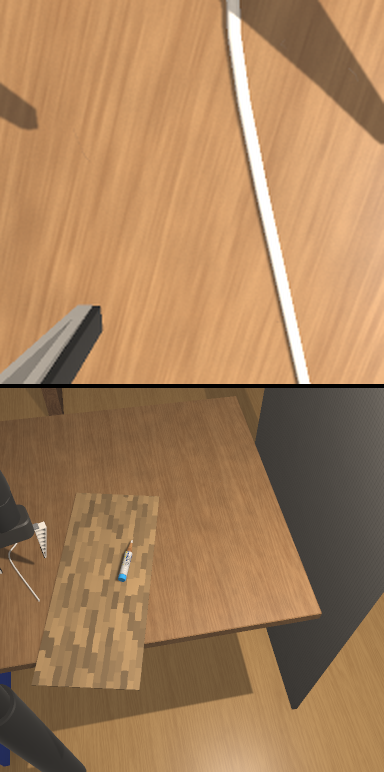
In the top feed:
Q1. Which has the larger depth value, the spot at pixel column 109, row 199 or the spot at pixel column 172, row 22?
A1. The spot at pixel column 109, row 199.

Q2. 2 inches: is the spot at pixel column 255, row 116 farther than that from the camera? Yes or no?
A2. Yes.

Q3. Guess how far the spot at pixel column 211, row 184 is from the lens.
A3. 5.3 inches.

